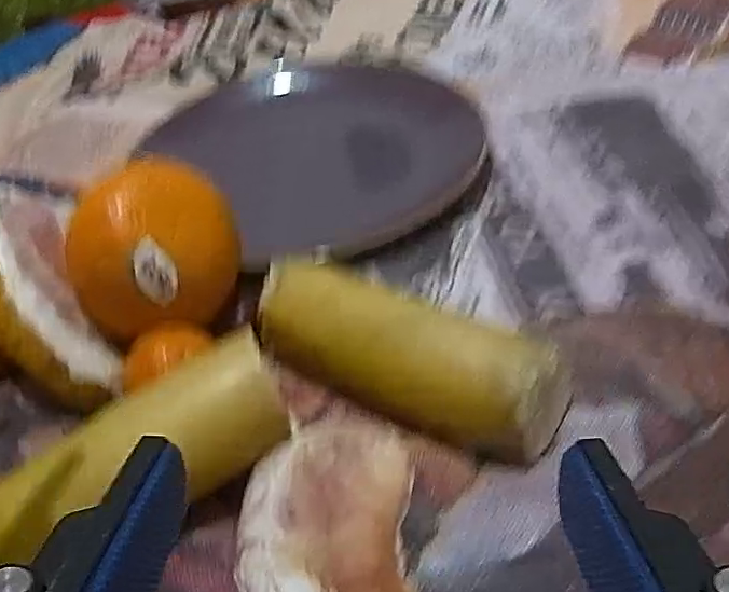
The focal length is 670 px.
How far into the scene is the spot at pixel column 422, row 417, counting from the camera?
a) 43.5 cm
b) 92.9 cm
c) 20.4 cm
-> c
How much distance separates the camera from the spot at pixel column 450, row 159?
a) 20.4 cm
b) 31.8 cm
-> b
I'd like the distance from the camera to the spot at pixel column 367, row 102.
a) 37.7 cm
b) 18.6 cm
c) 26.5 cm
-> a
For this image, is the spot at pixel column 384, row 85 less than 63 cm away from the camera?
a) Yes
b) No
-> a
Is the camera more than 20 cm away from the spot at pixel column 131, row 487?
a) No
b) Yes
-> a
